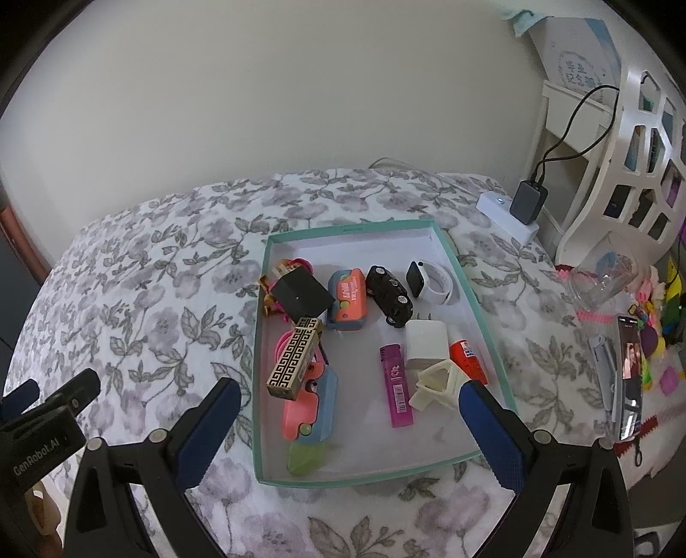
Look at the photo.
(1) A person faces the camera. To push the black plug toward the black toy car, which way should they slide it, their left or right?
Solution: Right.
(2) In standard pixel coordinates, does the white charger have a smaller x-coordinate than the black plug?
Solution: Yes.
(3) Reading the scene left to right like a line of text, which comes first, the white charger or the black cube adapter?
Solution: The black cube adapter.
